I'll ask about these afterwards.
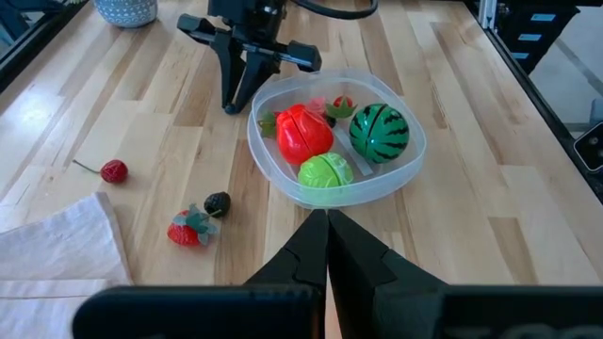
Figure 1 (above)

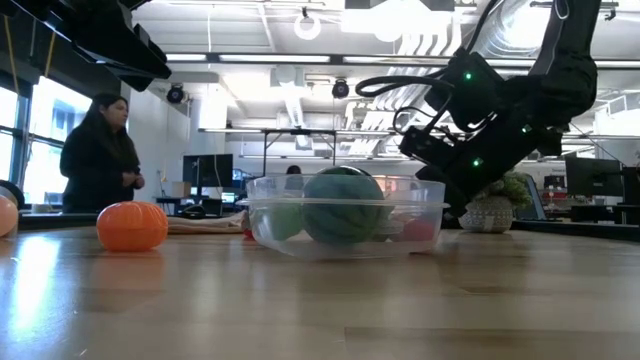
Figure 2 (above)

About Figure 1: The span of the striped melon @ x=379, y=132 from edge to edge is 5.8 cm.
